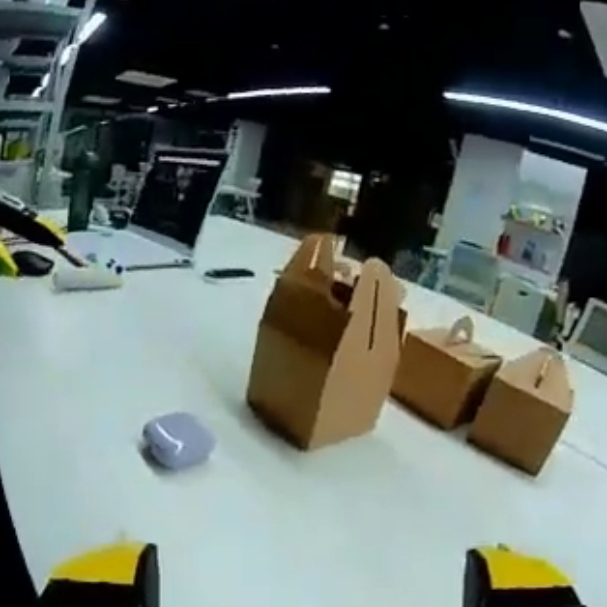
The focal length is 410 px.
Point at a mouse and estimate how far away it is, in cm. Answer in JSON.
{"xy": [33, 265], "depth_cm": 59.7}
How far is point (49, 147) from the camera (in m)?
1.624
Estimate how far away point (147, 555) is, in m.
0.096
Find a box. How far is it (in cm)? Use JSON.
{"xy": [329, 337], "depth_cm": 31.9}
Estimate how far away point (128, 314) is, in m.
0.540
